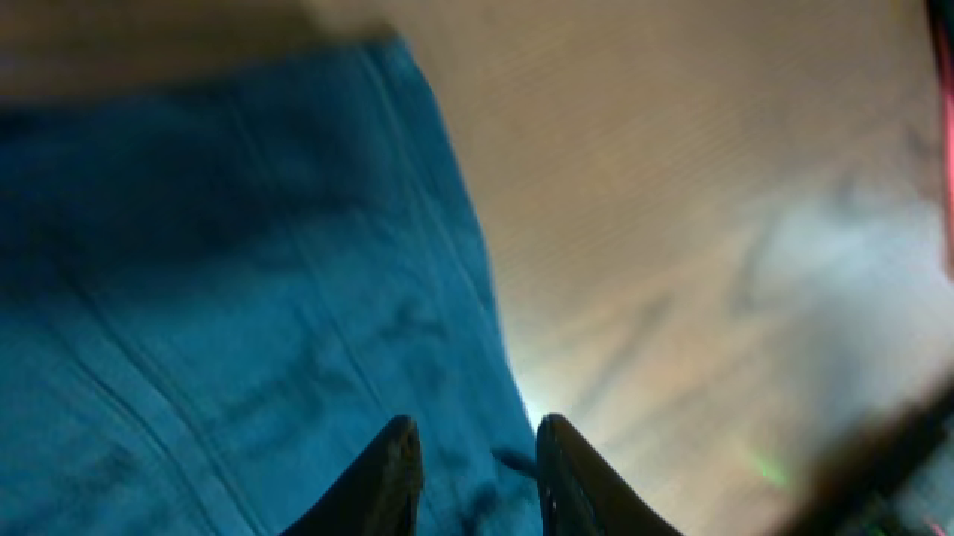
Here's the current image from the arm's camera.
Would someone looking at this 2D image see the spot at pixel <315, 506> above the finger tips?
no

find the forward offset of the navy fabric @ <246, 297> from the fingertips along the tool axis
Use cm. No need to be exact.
approx. 8 cm

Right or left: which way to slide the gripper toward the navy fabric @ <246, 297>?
left

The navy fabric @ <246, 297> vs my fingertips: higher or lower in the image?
higher

